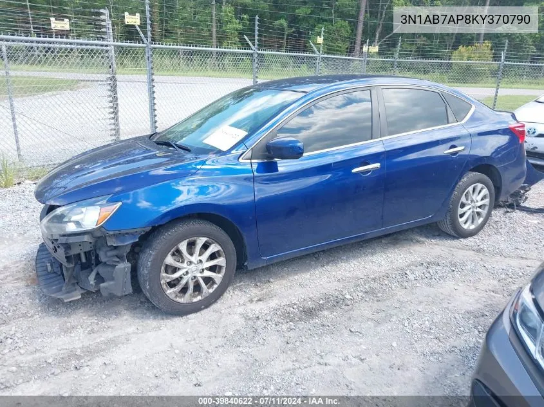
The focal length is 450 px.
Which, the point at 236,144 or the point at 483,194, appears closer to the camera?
the point at 236,144

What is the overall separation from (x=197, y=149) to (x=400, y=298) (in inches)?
81.4

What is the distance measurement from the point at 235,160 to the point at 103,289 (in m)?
1.34

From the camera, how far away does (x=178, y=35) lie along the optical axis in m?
17.4

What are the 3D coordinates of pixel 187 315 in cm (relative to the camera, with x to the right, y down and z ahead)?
(-64, 85, 343)

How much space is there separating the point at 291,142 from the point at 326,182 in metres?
0.54

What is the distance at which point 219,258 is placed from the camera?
3.46 m

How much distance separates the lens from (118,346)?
309cm

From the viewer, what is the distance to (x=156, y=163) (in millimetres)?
3502

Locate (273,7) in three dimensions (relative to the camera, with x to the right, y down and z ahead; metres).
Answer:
(0.10, -15.57, 36.03)

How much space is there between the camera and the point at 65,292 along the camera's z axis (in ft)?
10.6

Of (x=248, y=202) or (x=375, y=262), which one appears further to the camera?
(x=375, y=262)

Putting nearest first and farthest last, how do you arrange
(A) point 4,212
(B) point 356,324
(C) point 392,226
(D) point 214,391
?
(D) point 214,391 < (B) point 356,324 < (C) point 392,226 < (A) point 4,212

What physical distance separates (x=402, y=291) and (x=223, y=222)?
1.63 metres

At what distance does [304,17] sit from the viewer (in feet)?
134

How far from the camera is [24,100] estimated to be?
1170 centimetres

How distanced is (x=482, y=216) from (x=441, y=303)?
1714 millimetres

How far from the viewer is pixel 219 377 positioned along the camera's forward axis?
2799 mm

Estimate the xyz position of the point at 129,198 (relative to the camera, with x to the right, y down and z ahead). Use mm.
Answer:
(-987, -31, 3139)

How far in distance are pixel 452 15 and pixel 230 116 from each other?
42669 mm

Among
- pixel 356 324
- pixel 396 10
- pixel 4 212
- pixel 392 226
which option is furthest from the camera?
pixel 396 10

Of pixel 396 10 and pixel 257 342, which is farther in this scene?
pixel 396 10

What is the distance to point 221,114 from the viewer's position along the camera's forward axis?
4211 mm
